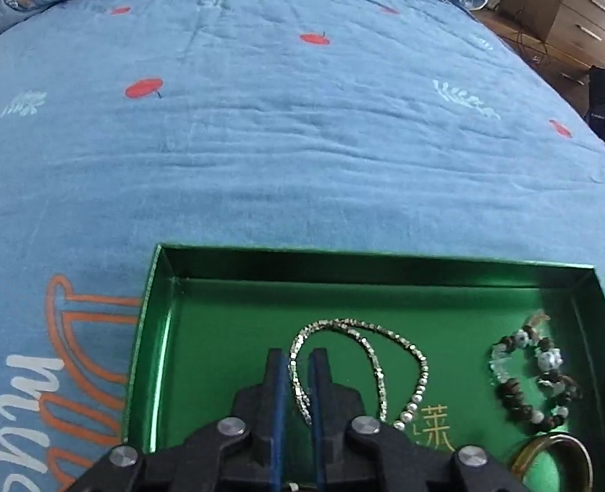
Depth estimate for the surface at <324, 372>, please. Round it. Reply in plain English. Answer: Somewhere near 4in.
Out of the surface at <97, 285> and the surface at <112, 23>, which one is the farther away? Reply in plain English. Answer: The surface at <112, 23> is more distant.
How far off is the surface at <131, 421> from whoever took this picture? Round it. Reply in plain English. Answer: I'd estimate 5in.
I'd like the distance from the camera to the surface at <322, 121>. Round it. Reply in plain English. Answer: Maybe 12in.
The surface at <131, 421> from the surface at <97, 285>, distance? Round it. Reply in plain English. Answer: Around 4in.
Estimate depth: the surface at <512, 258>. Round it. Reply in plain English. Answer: Somewhere near 9in.
